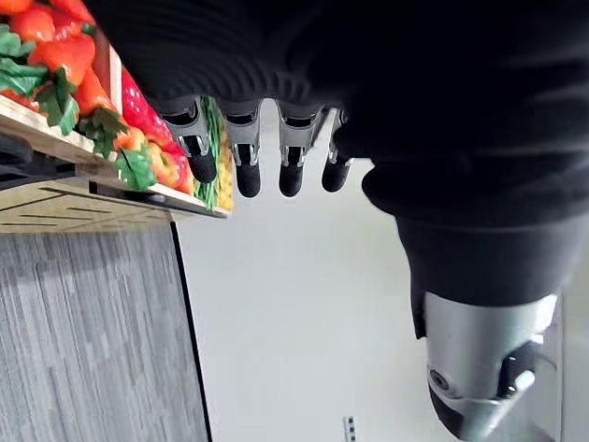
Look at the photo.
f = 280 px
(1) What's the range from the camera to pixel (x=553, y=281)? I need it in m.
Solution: 0.093 m
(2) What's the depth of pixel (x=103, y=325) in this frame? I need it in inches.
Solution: 50.1 in
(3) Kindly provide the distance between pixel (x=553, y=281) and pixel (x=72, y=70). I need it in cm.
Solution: 39.4 cm
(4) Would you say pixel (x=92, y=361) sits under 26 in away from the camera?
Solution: no
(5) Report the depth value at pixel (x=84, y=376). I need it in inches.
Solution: 44.1 in
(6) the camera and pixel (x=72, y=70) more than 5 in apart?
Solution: yes
